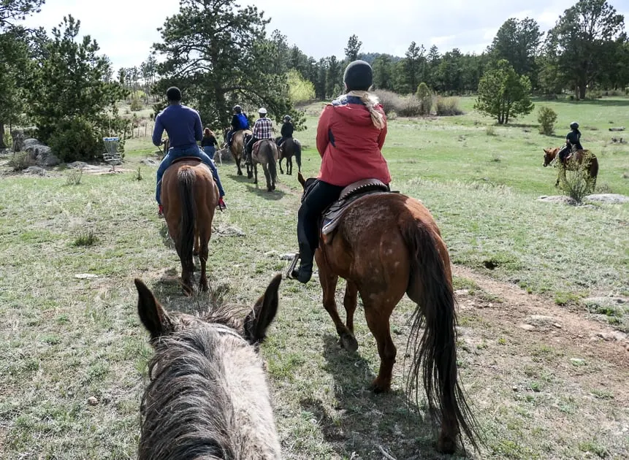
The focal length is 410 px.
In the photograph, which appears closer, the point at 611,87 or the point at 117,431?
the point at 117,431

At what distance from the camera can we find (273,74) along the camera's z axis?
957 inches

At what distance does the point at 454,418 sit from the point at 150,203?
9.61m

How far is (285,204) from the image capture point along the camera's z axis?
39.3 feet

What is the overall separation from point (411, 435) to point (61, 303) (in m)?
4.59

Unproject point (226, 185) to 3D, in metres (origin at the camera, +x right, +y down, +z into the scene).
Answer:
(-3.09, -1.59, 14.45)

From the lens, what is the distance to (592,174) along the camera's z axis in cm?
1548

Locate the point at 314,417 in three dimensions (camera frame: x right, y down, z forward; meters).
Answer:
(0.00, 1.59, 3.46)

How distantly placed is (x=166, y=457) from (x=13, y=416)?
2.91 metres

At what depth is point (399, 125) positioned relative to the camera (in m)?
42.6

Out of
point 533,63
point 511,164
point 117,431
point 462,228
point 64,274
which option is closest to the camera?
point 117,431

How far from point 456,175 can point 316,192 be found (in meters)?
15.4

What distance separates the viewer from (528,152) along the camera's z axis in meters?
25.6

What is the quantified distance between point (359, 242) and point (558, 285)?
427 cm

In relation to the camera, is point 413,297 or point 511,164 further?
point 511,164

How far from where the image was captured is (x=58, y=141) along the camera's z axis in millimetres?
18094

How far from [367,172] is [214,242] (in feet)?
15.5

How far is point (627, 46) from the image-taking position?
59906 mm

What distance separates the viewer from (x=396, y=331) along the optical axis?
4.98 meters

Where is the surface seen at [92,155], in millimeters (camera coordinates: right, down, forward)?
(-10375, -3498, 19125)

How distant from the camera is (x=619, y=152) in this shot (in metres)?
24.5

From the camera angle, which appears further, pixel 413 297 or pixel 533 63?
pixel 533 63

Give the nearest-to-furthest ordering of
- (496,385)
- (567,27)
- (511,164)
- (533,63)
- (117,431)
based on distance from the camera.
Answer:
(117,431) < (496,385) < (511,164) < (567,27) < (533,63)
